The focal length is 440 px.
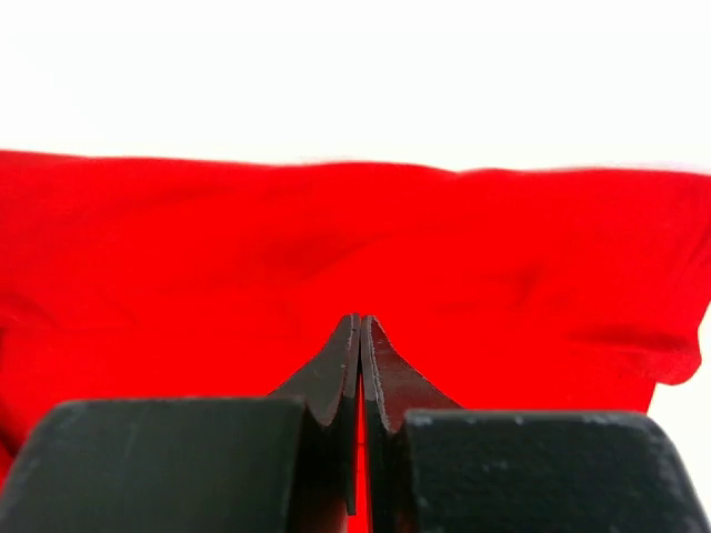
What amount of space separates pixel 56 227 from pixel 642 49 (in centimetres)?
27.5

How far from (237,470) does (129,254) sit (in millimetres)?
209

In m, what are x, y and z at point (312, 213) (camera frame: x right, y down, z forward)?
(-0.024, -0.028, 0.207)

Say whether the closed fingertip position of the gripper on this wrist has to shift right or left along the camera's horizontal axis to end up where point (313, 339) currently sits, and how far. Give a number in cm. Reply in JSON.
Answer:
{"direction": "left", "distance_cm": 2.5}

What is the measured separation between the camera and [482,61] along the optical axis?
18.5 centimetres

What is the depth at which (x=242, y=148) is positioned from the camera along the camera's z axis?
19.7 cm

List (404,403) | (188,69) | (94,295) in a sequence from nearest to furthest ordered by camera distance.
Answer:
(404,403) < (188,69) < (94,295)

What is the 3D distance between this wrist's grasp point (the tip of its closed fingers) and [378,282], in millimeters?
73

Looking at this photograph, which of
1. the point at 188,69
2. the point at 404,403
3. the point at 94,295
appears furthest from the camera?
the point at 94,295

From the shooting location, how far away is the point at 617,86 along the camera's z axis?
0.618 ft

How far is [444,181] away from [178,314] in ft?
0.49

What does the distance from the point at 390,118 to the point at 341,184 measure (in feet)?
0.12

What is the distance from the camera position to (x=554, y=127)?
7.65 inches

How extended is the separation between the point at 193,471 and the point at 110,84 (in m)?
0.21

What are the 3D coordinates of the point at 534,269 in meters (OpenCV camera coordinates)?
(0.085, -0.002, 0.219)

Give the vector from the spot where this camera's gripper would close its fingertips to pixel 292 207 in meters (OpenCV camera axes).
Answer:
(-0.032, -0.049, 0.056)

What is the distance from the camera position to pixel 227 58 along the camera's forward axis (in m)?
0.18

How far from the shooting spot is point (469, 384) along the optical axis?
244 millimetres

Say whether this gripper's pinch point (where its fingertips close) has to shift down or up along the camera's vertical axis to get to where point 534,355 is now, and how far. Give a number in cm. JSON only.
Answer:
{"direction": "down", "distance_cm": 2.7}

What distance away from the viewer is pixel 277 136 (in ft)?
0.64

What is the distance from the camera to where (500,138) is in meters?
0.20

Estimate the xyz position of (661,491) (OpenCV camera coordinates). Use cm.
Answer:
(2.1, 1.5, 3.0)

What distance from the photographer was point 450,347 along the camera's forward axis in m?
0.23

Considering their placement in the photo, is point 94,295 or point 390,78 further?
point 94,295

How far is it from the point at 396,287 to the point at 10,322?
20.0 centimetres

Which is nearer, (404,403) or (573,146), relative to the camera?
(404,403)

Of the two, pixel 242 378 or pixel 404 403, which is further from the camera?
pixel 242 378
